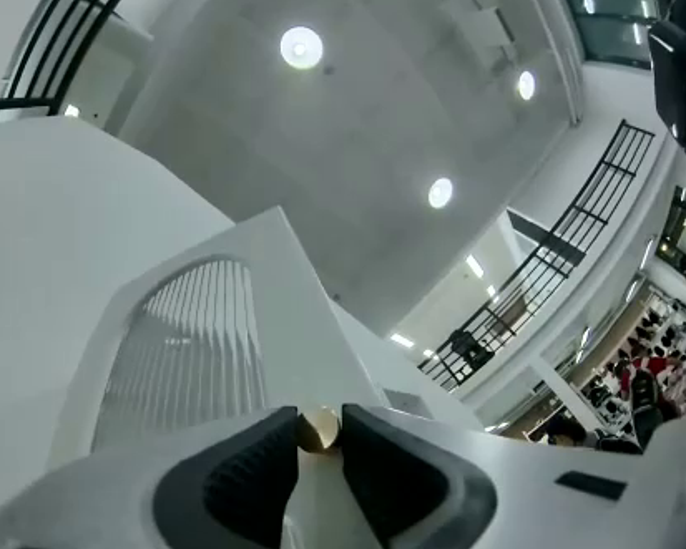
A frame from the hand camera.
1. camera distance: the point at 394,315 less than the point at 336,193? Write 1 for yes and 0 for no.
0
2. The point at 459,161 is how far from the camera (cm)?
469
3. What depth would a depth sensor at the camera report for the point at 502,87 (cm)?
402
4. How far is the point at 485,80 from me, looking through this camera (cm)?
389
5. Guess how far the point at 318,103 is from the lens. Measure in cm.
362
6. Please tell me the depth of the point at 291,92 as seen from the camera. Measure in cm.
343
